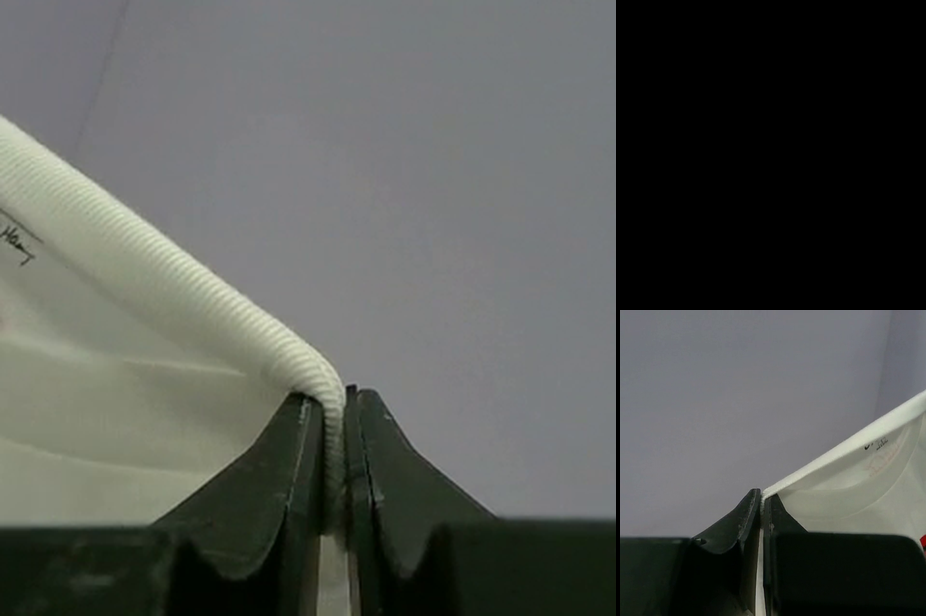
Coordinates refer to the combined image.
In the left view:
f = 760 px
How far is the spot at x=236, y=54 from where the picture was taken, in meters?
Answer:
0.781 meters
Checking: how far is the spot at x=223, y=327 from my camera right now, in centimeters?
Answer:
14.8 centimeters
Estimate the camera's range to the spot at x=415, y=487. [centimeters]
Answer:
9.1 centimeters
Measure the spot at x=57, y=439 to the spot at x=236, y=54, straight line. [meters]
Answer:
0.686 meters
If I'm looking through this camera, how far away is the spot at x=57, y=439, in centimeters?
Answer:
15.8 centimeters
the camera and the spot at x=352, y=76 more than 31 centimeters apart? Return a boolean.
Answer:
True
